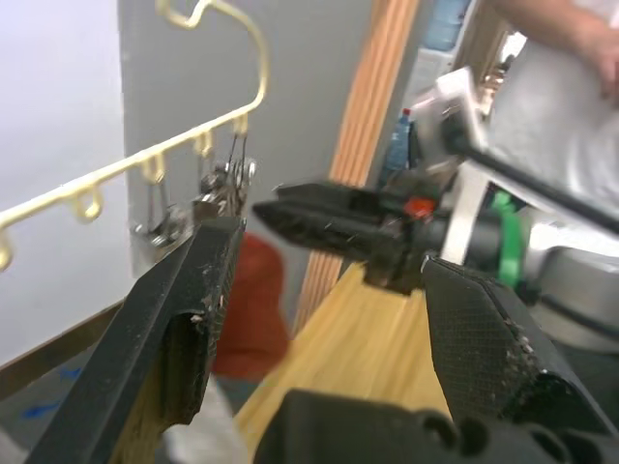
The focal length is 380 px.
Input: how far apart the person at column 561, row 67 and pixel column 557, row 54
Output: Around 0.022 metres.
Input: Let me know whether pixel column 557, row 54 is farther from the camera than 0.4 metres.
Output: Yes.
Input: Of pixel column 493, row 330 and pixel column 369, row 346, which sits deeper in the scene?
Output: I'd go with pixel column 369, row 346.
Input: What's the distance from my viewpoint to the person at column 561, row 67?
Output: 0.636 metres from the camera.
